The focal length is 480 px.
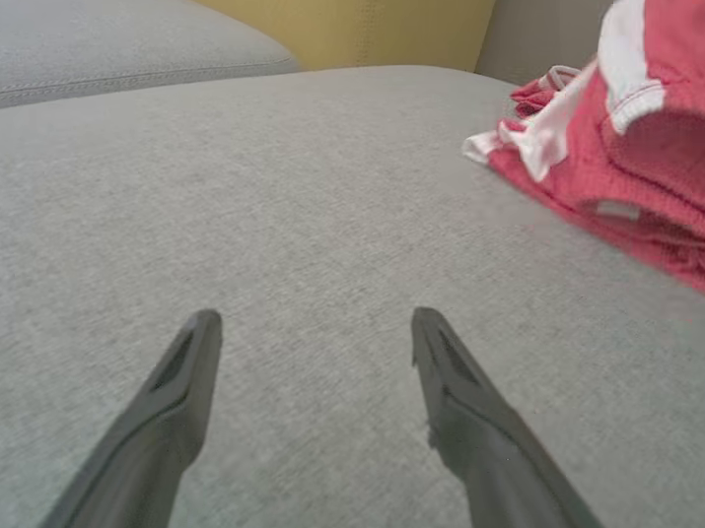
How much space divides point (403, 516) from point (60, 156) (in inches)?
7.76

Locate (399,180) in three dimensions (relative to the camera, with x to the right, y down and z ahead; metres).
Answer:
(0.023, -0.041, 0.240)

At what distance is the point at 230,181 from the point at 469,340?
119 millimetres

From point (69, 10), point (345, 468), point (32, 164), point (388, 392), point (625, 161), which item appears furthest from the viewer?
point (69, 10)

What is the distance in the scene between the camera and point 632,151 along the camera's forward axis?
233 millimetres

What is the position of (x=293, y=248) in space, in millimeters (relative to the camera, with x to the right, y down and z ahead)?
(-22, -6, 176)

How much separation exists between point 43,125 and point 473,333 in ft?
0.73

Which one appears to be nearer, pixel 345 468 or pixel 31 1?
pixel 345 468

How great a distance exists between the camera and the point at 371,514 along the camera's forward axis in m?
0.11

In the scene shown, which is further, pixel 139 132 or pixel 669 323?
pixel 139 132

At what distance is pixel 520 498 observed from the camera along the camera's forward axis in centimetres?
6.5

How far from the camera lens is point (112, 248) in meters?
0.15

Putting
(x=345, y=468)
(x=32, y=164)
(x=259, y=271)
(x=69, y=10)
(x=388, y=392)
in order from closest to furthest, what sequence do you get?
(x=345, y=468) < (x=388, y=392) < (x=259, y=271) < (x=32, y=164) < (x=69, y=10)

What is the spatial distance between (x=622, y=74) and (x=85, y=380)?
0.818ft

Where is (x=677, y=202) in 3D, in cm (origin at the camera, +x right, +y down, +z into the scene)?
(14.7, -2.8, 22.9)

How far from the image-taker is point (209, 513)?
0.10m

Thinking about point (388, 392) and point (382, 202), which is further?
point (382, 202)

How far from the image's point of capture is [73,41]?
0.47 m

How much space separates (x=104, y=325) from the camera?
0.13 meters

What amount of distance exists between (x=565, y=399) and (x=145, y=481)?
0.13 metres

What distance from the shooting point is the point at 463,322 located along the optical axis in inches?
6.53

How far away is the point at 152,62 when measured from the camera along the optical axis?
49.4 cm
